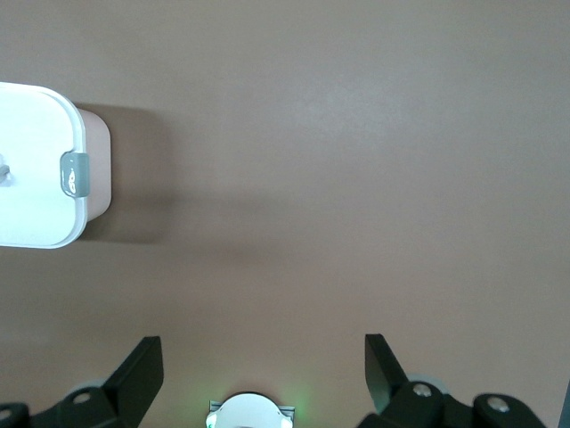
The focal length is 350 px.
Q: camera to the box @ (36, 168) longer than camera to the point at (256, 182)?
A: no
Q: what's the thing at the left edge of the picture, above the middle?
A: a plastic container with a white lid and a grey clip
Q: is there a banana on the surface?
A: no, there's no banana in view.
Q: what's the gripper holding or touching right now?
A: it isn't holding or touching anything.
